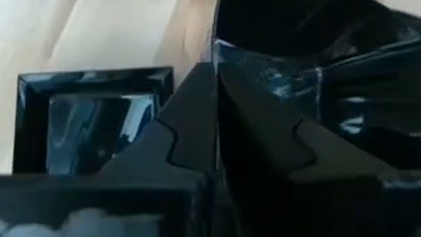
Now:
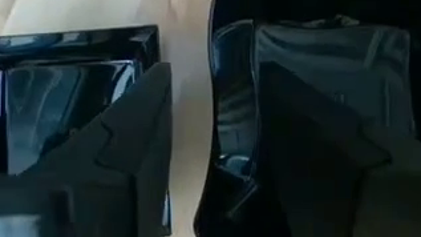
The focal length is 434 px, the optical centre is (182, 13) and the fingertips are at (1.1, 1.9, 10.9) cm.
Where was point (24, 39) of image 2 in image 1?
[64, 75]
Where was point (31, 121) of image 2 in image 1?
[67, 144]
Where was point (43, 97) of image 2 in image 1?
[78, 124]
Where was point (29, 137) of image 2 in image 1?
[65, 159]
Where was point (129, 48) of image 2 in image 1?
[147, 85]
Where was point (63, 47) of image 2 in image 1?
[94, 82]
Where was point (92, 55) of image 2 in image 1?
[117, 89]
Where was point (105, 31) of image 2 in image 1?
[129, 70]
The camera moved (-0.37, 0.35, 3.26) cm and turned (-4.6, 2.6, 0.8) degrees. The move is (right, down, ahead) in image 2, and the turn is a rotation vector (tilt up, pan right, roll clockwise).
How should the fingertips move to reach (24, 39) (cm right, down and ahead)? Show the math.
Match in image 1: (64, 75)
Lens distortion: small
Without the rotation = (64, 75) rotated by (4.6, -2.6, -0.8) degrees = (44, 42)
Shift in x = 44 - 24 = 20 px
Pixels from centre = 44 - 182 = -138 px
Depth = (focal length * move right - pixels from centre * move ahead) / shift = (434 * (-0.37) - (-138) * 3.26) / 20 = (-160.58 - (-449.88)) / 20 = 289.3 / 20 = 14.5 cm
Right of the camera = (x - centre x) * depth / focal length = (24 - 182) * 14.5 / 434 = -5.3 cm
Down from the camera = (y - centre y) * depth / focal length = (39 - 13) * 14.5 / 434 = 0.9 cm
Offset = (right, down, depth) - fingertips = (-5.3, 0.9, 14.5) - (1.1, 1.9, 10.9) = (-6.4, -1.0, 3.6) cm
Is that point where the fingertips would close? no
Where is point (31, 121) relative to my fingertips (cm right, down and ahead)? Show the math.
Match in image 1: (67, 144)
Lens distortion: small
Without the rotation = (67, 144) rotated by (4.6, -2.6, -0.8) degrees = (50, 110)
Shift in x = 50 - 31 = 19 px
Pixels from centre = 50 - 182 = -132 px
Depth = (focal length * move right - pixels from centre * move ahead) / shift = (434 * (-0.37) - (-132) * 3.26) / 19 = (-160.58 - (-430.32)) / 19 = 269.74 / 19 = 14.2 cm
Right of the camera = (x - centre x) * depth / focal length = (31 - 182) * 14.2 / 434 = -4.9 cm
Down from the camera = (y - centre y) * depth / focal length = (121 - 13) * 14.2 / 434 = 3.5 cm
Offset = (right, down, depth) - fingertips = (-4.9, 3.5, 14.2) - (1.1, 1.9, 10.9) = (-6.0, 1.6, 3.3) cm
Is that point where the fingertips would close? no
